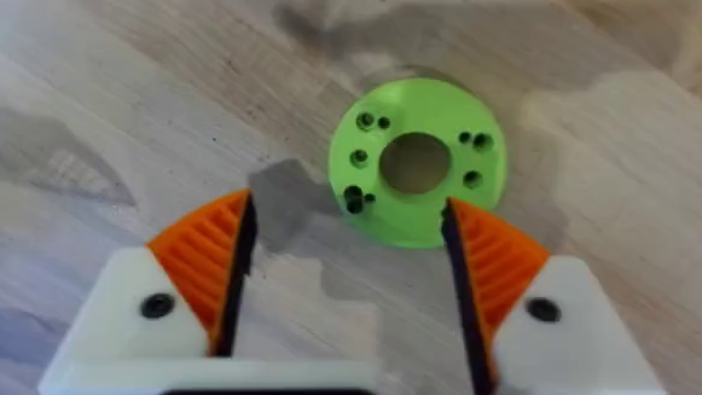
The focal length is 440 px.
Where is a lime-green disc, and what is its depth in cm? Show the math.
Position in the image: (418, 105)
Endpoints: (329, 163), (505, 163)
Size in pixels = 505 - 329 = 176 px
True size ≈ 8.7 cm
Distance = focal length × true size / size in pixels = 440 × 8.7 / 176 = 21.7 cm
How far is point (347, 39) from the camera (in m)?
0.228
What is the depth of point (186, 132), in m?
0.252
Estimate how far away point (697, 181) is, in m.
0.226
